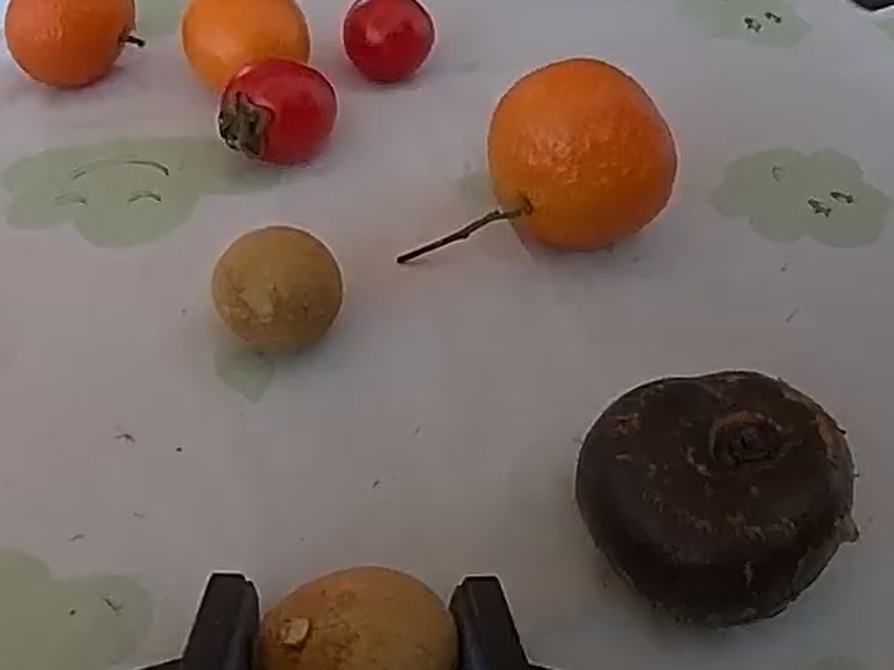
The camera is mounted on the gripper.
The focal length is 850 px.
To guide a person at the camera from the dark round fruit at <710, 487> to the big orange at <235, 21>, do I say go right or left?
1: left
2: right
1
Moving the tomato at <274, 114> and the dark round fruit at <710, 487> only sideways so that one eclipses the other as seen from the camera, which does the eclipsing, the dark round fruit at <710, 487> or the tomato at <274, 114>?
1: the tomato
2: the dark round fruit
2
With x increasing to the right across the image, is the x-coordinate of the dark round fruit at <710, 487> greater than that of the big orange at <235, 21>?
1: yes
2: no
1
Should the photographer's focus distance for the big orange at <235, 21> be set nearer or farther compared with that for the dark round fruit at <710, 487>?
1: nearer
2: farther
2
